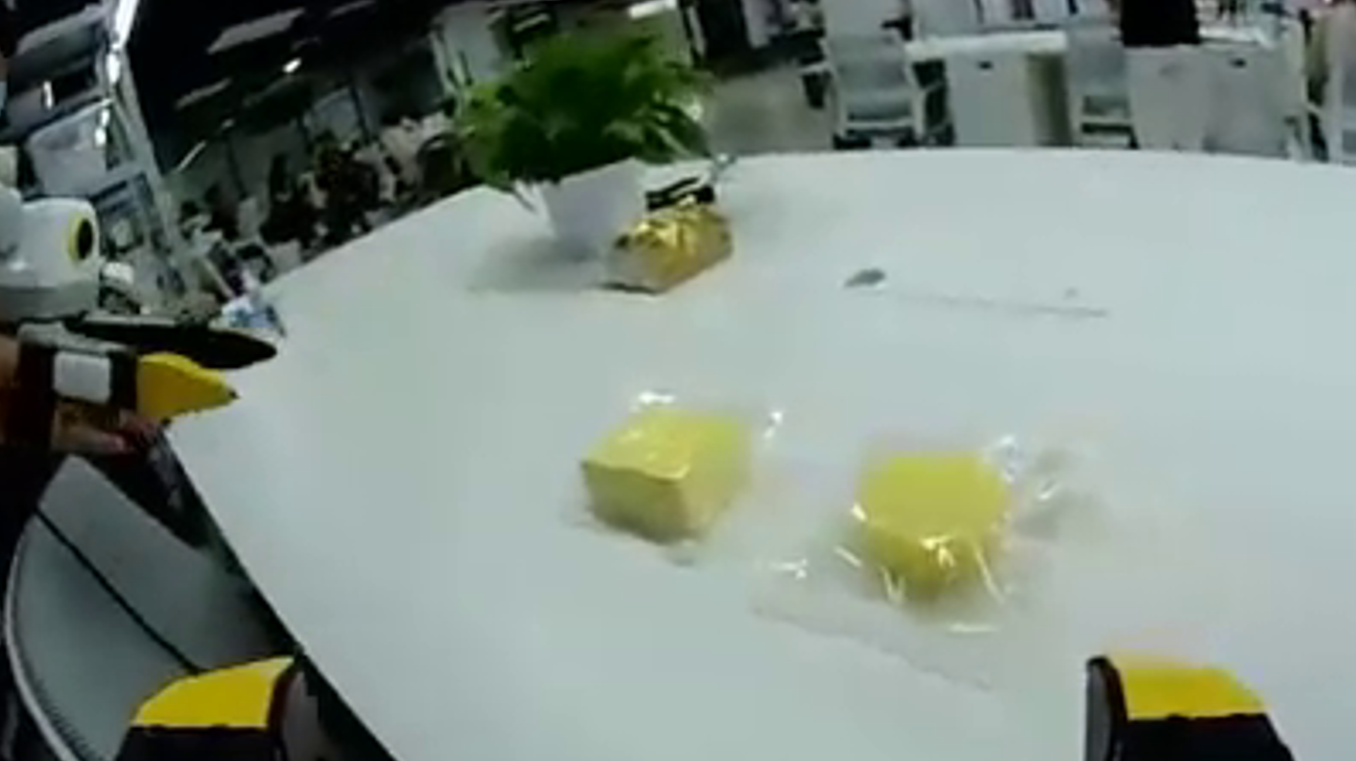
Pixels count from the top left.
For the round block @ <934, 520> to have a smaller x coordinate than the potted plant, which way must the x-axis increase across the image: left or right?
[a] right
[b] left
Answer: [b] left
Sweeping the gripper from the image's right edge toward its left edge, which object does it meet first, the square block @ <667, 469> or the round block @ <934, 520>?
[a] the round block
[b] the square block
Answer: [a] the round block
